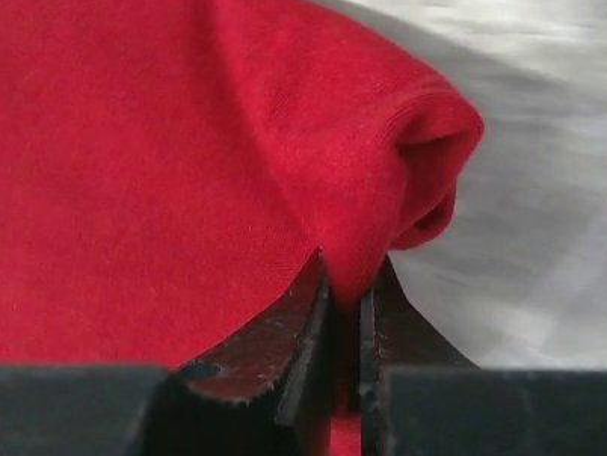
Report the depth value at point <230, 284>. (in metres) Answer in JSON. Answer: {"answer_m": 0.172}
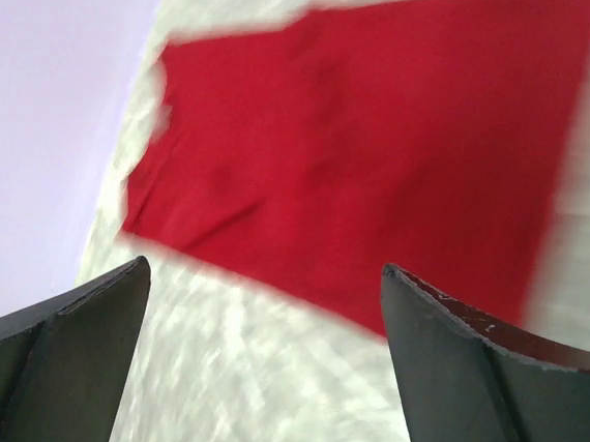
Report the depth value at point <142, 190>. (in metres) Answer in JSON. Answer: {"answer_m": 0.459}
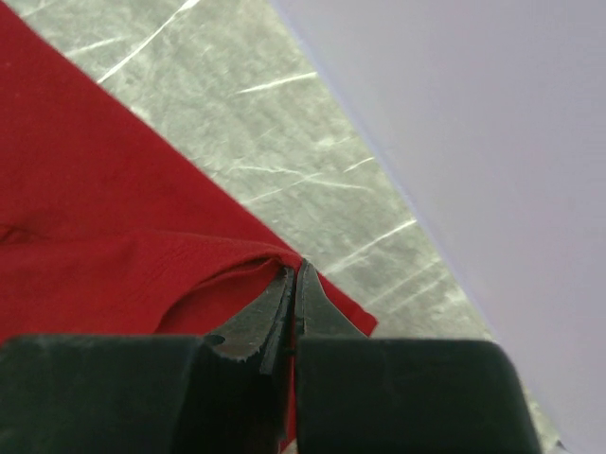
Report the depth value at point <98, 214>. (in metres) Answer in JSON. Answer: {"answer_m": 0.217}
